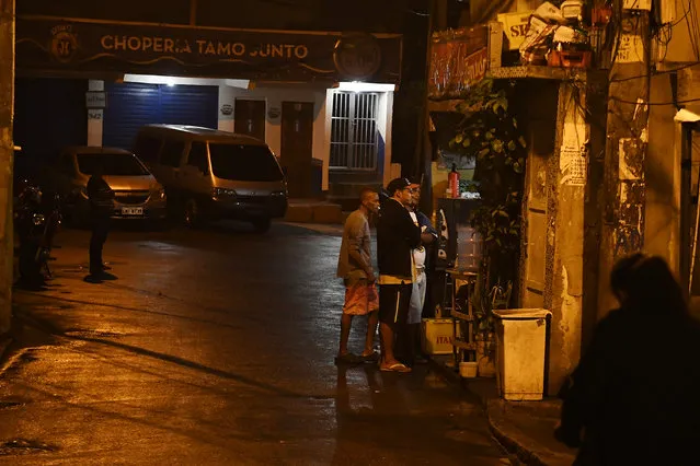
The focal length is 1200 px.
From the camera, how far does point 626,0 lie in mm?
9602

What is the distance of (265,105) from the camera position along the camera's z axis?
30734 mm

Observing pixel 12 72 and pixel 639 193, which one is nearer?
pixel 639 193

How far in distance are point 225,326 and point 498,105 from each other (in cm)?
493

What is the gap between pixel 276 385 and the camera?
437 inches

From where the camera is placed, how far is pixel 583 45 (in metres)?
10.1

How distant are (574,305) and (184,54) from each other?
18577 mm

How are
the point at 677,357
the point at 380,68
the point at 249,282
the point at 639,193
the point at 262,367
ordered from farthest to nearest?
the point at 380,68, the point at 249,282, the point at 262,367, the point at 639,193, the point at 677,357

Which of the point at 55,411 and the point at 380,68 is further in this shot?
the point at 380,68

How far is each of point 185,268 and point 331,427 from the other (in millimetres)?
9378

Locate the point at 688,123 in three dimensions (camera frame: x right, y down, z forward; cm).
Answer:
(282, -92, 996)

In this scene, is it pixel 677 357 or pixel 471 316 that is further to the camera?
pixel 471 316

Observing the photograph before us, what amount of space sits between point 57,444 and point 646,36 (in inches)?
220

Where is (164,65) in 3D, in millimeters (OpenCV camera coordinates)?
(-4227, -3839, 27328)

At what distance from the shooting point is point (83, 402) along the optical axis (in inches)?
398

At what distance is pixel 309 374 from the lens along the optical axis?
11617 mm

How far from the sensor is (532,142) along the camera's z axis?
10.7 m

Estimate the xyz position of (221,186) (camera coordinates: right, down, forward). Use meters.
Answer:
(-2.53, -0.92, 23.62)

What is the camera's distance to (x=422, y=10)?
3161 centimetres

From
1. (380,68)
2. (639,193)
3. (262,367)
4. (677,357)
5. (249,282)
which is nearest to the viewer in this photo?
(677,357)

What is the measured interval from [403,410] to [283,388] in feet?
4.14

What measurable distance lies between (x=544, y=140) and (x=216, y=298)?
6.68 m

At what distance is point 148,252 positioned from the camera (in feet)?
67.3
